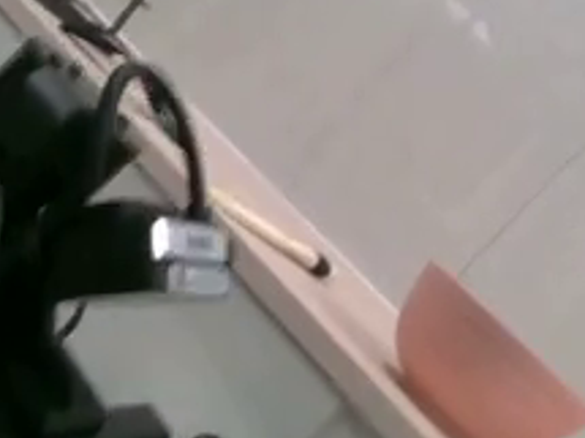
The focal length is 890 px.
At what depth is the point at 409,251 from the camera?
46.12 inches

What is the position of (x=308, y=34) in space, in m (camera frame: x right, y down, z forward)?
(0.021, -0.278, 1.341)

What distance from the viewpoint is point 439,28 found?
1250mm

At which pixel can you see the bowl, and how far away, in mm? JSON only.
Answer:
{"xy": [491, 371], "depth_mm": 534}

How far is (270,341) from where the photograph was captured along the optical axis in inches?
21.71

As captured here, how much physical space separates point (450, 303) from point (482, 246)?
1.955ft

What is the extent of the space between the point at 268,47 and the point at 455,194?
39.4 centimetres

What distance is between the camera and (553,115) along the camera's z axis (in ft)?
3.759

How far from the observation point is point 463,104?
1.203 meters

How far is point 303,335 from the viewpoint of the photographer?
0.529 meters

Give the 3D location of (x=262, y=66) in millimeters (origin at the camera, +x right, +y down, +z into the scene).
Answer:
(-50, -232, 1360)

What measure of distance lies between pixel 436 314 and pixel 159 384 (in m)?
0.185

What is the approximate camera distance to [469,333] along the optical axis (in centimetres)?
54.1

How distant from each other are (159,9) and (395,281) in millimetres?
636

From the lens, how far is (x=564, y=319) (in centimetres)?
107.1
